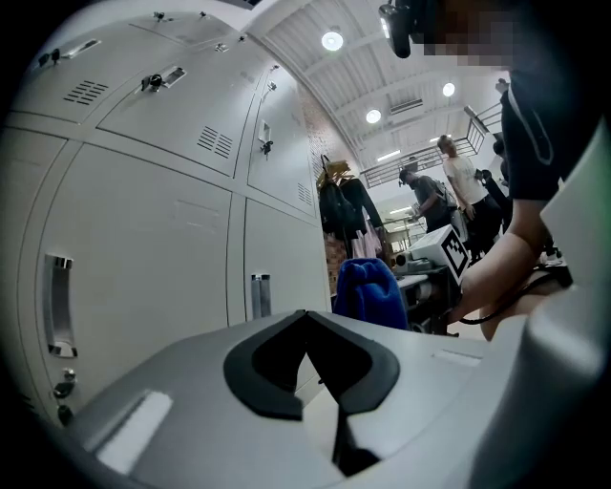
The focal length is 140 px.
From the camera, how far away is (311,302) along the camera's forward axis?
14.53 inches

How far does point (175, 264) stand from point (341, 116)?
5008mm

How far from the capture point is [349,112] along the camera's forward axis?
320.4 cm

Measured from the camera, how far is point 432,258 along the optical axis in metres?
0.170

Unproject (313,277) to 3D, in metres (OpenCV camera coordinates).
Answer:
(0.022, 0.098, 0.402)

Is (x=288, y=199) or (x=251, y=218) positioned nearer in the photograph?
(x=251, y=218)

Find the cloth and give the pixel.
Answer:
(371,292)

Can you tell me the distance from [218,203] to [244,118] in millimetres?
284

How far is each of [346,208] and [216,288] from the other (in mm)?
1156

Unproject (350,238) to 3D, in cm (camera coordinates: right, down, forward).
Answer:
(44.2, -4.7, 137.5)

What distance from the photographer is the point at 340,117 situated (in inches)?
131.97

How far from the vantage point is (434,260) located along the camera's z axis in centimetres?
16.7

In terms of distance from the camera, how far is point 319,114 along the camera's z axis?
7.859 ft

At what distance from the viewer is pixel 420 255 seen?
7.48 inches

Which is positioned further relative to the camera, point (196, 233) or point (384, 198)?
point (384, 198)

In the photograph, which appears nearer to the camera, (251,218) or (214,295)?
(214,295)

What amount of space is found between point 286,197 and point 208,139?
0.236 m

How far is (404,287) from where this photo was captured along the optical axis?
0.154 meters

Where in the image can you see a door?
(143,249)
